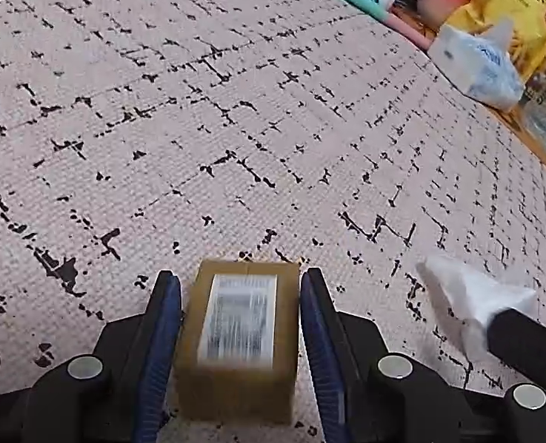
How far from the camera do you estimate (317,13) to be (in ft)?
1.44

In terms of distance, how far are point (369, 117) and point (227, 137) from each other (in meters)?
0.15

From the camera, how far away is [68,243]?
0.15 metres

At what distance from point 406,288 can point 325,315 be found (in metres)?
0.14

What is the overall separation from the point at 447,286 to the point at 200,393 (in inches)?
6.16

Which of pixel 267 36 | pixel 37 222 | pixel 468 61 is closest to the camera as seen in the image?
pixel 37 222

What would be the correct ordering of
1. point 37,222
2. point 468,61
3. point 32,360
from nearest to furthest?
point 32,360 → point 37,222 → point 468,61

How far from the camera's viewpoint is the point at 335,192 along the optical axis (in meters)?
0.25

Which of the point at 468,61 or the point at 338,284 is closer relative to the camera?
the point at 338,284

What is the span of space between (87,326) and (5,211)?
5.1 cm

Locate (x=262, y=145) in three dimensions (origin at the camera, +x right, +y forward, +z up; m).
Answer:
(-0.005, 0.245, 0.041)

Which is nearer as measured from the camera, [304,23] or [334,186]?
[334,186]

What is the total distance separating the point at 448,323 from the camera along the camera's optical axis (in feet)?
0.76

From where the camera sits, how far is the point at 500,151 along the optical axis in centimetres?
47.3

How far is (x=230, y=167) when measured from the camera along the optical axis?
0.22m

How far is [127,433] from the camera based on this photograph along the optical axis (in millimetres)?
67

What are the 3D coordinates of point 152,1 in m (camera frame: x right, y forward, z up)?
(-0.084, 0.290, 0.157)

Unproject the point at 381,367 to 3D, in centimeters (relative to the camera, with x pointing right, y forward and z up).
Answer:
(2.0, 8.1, -2.8)

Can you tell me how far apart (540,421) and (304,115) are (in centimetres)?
24.9

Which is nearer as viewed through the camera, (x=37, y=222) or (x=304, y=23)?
(x=37, y=222)

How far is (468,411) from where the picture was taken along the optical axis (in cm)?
7.6

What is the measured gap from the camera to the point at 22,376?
115mm
